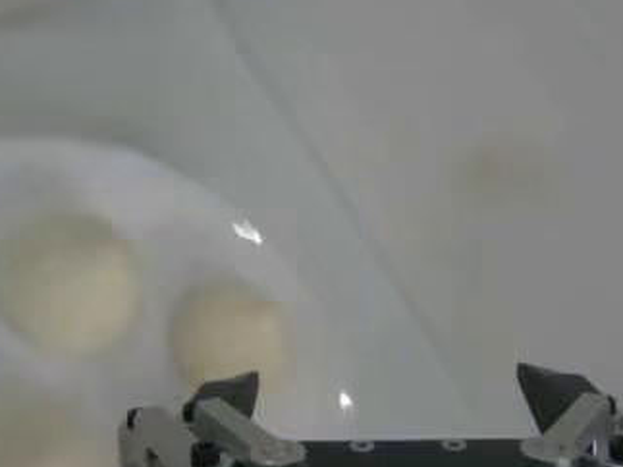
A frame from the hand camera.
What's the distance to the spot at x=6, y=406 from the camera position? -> about 0.314 metres
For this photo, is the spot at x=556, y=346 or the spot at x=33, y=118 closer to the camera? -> the spot at x=33, y=118
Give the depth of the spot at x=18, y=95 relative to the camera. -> about 0.428 metres
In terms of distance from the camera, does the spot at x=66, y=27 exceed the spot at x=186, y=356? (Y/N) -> Y
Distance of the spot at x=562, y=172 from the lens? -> about 0.519 metres
